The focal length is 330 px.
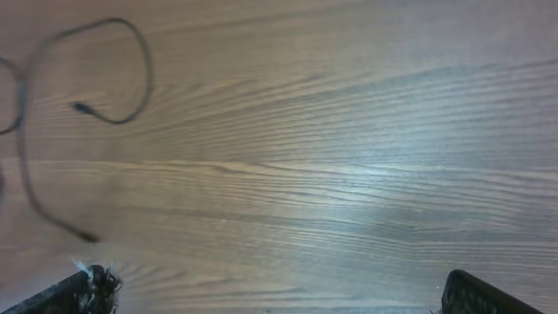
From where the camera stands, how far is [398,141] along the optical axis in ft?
1.331

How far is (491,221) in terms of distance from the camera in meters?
0.365

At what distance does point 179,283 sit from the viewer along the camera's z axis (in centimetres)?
49.4

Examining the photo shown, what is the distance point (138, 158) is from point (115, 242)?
14.3 cm

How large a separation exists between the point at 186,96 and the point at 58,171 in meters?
0.290

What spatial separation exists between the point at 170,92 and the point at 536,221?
0.509 meters

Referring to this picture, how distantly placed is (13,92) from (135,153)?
325 millimetres

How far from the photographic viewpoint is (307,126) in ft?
1.461

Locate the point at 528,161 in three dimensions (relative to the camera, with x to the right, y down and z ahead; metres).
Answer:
(0.273, 0.005, 0.358)

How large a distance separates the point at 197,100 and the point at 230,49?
0.089m

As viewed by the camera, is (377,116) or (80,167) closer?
(377,116)

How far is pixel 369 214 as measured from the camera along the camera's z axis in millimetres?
410

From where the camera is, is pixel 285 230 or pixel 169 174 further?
pixel 169 174

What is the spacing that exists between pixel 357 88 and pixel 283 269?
25.6 cm

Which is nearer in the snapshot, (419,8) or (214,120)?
(419,8)

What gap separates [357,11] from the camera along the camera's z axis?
1.425ft

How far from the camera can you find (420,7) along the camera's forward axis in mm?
408

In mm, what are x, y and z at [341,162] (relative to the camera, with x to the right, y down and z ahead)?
(80, 7, 426)

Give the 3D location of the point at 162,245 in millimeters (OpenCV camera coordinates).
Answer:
(-177, 136, 508)

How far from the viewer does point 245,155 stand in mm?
473

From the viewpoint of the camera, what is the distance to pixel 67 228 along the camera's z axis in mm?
577

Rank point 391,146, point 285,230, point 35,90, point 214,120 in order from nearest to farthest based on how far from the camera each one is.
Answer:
point 391,146, point 285,230, point 214,120, point 35,90

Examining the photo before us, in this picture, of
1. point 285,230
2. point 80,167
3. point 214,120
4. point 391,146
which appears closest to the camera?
point 391,146
